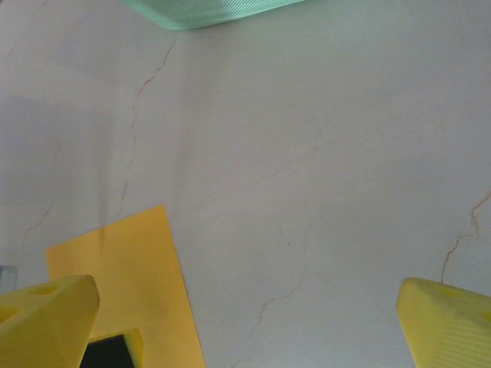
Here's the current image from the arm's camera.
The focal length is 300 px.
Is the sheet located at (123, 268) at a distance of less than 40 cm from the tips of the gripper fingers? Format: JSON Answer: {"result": true}
